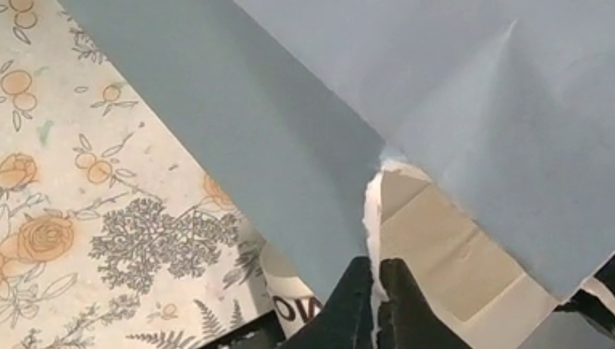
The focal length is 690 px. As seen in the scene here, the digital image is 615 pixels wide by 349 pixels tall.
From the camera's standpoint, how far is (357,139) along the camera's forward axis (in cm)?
12.7

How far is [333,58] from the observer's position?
0.393 feet

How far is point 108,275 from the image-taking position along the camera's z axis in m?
0.396

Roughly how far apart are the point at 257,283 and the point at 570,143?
0.361 metres

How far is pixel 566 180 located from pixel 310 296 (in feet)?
0.992

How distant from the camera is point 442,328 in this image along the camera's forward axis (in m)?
0.098

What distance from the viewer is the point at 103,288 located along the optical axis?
397mm

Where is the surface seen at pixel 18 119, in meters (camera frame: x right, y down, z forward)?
(-0.133, -0.025, 0.339)

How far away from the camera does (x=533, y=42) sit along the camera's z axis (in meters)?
0.111

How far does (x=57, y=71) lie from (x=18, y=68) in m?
0.017

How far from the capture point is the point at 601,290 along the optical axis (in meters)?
0.475

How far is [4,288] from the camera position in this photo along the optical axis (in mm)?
368

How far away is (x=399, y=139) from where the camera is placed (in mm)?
115

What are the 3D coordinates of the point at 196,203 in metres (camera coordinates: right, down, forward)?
(-0.062, 0.017, 0.406)

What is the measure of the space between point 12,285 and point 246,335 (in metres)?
0.154

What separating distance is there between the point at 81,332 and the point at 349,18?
1.086 ft

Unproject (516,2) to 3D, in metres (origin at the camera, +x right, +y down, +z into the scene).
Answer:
(0.035, -0.029, 0.113)

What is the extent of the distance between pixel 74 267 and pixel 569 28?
32.7 centimetres
